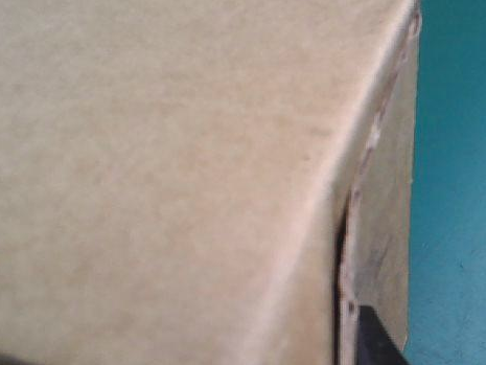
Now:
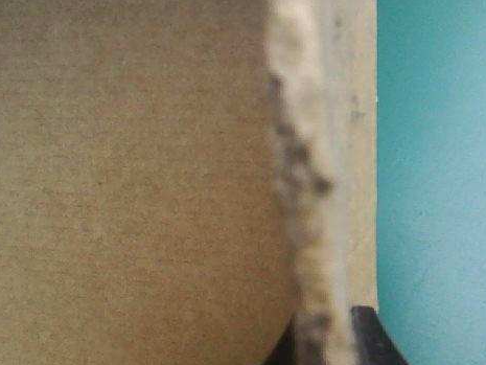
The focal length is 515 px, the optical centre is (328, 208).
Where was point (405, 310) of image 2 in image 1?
[471, 208]
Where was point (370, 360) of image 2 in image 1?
on the gripper
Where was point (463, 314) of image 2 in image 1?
out of view
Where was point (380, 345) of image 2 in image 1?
on the gripper
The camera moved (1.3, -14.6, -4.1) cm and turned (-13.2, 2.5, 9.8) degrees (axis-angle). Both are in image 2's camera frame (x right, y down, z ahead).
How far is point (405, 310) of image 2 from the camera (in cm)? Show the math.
Match in image 1: (471, 208)
Lens distortion: small
Without the rotation = (471, 208) rotated by (13.2, -2.5, -9.8) degrees = (439, 65)
Parallax in y = 65 − 310 = -245 px
Pixels from centre = 65 − 208 = -143 px
Depth = (focal length × move down − pixels from centre × move ahead) / parallax = (515 × (-14.6) − (-143) × (-4.1)) / (-245) = (-7519 − 586.3) / (-245) = -8105.3 / (-245) = 33.1 cm
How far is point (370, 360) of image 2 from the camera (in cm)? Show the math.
Match in image 1: it moves with the camera, so can't triangulate
Estimated depth ≈ 9.3 cm
